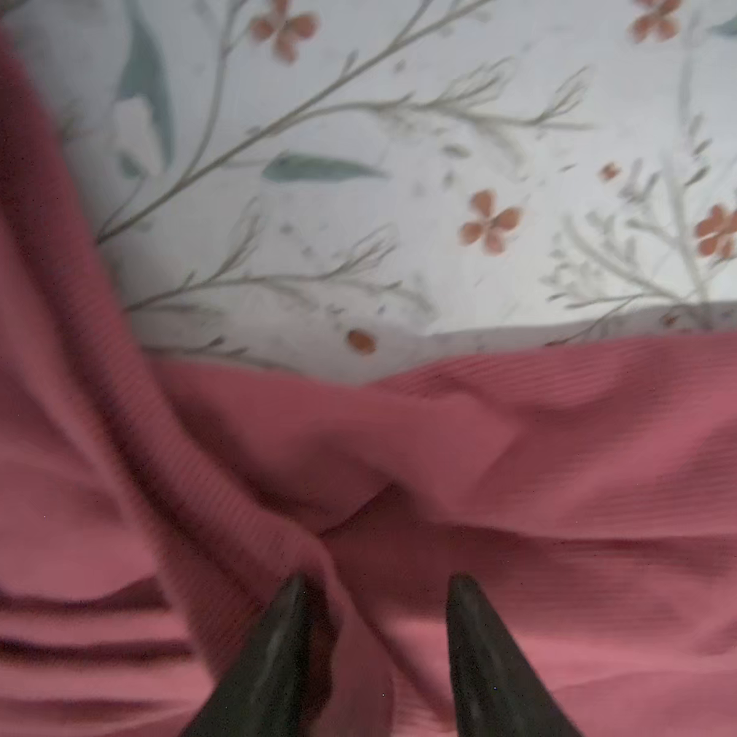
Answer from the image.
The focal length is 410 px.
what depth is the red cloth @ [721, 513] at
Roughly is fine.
100 mm

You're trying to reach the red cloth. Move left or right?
right

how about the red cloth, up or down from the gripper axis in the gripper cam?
up

